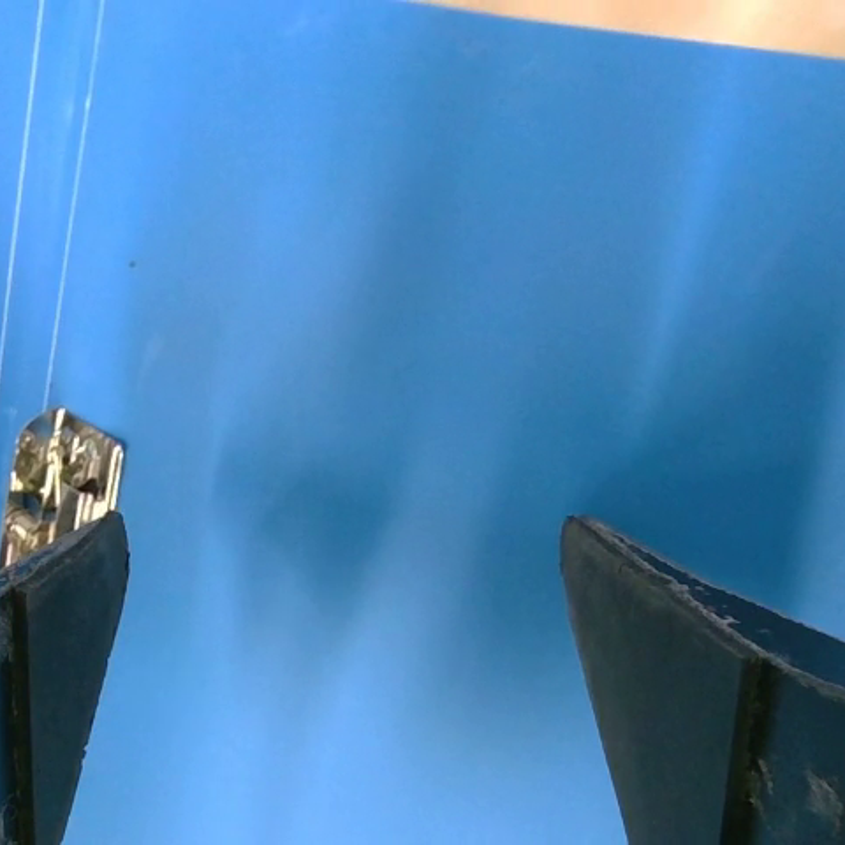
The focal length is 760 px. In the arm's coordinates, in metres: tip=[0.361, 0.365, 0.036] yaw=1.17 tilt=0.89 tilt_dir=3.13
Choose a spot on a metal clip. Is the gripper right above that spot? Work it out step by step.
Metal clip: pixel (66, 462)
Spot straight below the gripper: (380, 517)
Error right in the image ≈ -0.091 m
Error up in the image ≈ 0.007 m
Image right, in the arm's axes = (cos(yaw), sin(yaw)) = (cos(1.17), sin(1.17)) = (0.390, 0.921)
Image up, in the arm's axes = (-sin(yaw), cos(yaw)) = (-0.921, 0.390)
Move = error right * image right + error up * image up = -0.091 * (0.390, 0.921) + 0.007 * (-0.921, 0.390) = (-0.042, -0.081) m
Goal = tip + move = (0.361, 0.365) + (-0.042, -0.081) = (0.319, 0.284) m
Length of the move = sqrt((-0.042)^2 + (-0.081)^2) = 0.091 m
Lined up (within 0.02 m)? 0.091 >= 0.02, so no
